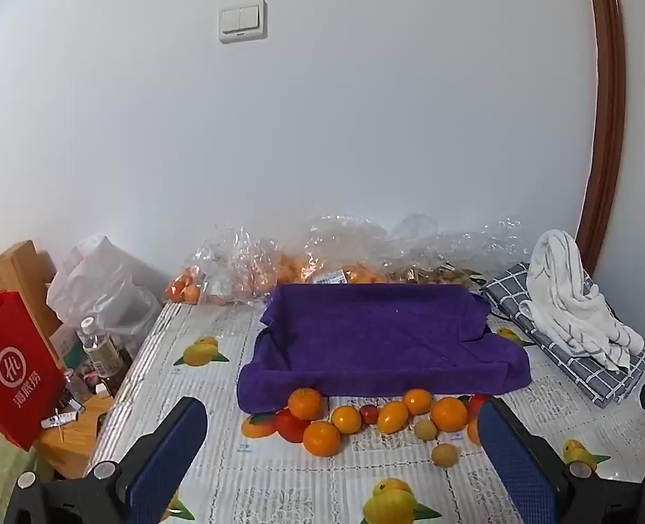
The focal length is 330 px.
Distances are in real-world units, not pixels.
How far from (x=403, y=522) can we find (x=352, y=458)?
0.093m

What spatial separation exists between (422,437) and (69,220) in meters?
0.874

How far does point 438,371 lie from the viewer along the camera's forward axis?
36.4 cm

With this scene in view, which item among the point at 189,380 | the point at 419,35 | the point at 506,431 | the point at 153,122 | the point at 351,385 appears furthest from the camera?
the point at 153,122

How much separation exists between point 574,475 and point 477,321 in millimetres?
443

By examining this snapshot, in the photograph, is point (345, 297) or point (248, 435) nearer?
point (248, 435)

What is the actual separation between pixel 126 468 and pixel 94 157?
75.4 centimetres

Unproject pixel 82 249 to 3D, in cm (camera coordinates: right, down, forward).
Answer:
(-59.1, -5.4, 64.2)

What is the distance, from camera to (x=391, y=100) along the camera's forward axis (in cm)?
54.7

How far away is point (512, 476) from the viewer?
0.069 m

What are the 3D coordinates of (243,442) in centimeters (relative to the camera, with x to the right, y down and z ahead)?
(-9.3, 20.0, 31.9)

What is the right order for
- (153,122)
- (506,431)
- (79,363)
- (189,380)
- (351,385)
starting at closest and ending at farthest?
(506,431) < (351,385) < (189,380) < (153,122) < (79,363)

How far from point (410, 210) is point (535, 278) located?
283 mm

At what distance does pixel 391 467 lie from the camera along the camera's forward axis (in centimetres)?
28.6

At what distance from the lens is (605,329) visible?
14.16 inches

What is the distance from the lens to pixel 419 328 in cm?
48.8

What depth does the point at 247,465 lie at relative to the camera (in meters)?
0.292

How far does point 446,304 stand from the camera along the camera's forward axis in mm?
532

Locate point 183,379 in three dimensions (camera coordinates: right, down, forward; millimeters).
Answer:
(-199, 159, 406)

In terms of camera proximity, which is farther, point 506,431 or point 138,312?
point 138,312

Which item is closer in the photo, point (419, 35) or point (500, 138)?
point (419, 35)

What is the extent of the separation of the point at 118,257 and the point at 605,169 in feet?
3.563

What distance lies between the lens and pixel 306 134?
1.899 ft
